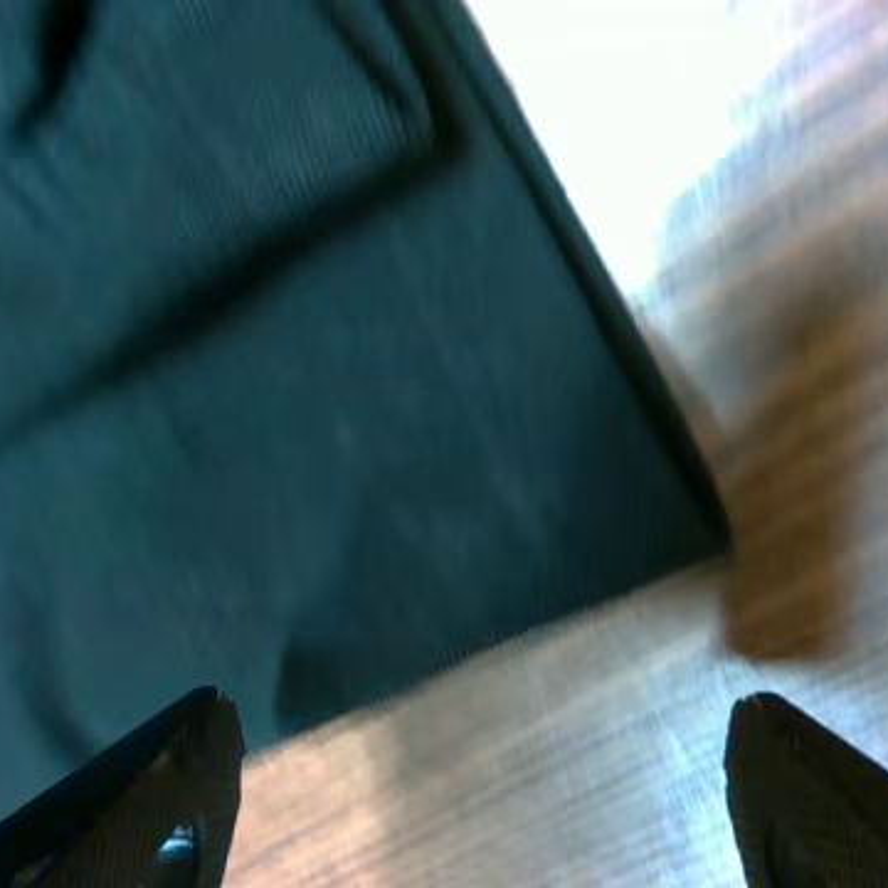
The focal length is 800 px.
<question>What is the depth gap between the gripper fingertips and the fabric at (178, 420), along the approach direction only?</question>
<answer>Approximately 4.3 centimeters.</answer>
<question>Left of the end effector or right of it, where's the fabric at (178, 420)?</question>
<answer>Easy: left.</answer>
